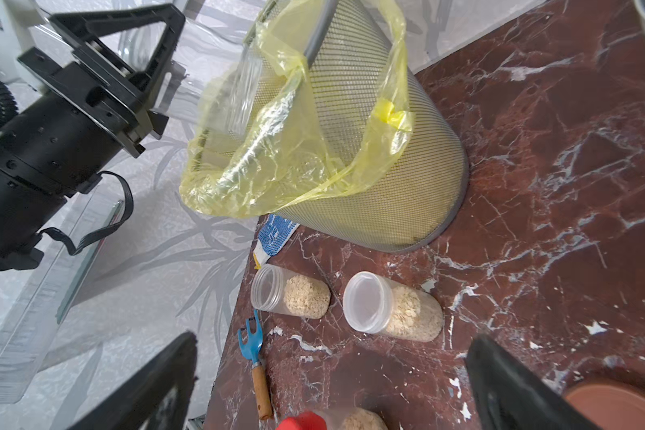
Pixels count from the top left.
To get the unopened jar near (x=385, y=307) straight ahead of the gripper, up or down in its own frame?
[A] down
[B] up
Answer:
[A]
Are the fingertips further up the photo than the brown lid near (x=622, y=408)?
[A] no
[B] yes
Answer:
[B]
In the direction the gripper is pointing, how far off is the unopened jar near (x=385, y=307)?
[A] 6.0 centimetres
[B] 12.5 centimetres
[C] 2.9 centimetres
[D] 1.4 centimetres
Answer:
[B]
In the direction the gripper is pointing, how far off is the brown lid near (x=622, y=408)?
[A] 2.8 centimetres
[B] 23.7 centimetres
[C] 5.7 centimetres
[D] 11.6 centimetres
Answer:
[C]
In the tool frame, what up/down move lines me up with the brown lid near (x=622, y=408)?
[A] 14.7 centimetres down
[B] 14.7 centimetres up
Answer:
[A]
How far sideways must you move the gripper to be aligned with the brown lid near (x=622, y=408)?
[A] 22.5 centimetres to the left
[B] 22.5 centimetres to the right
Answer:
[B]
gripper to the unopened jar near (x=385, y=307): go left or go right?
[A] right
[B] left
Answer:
[A]
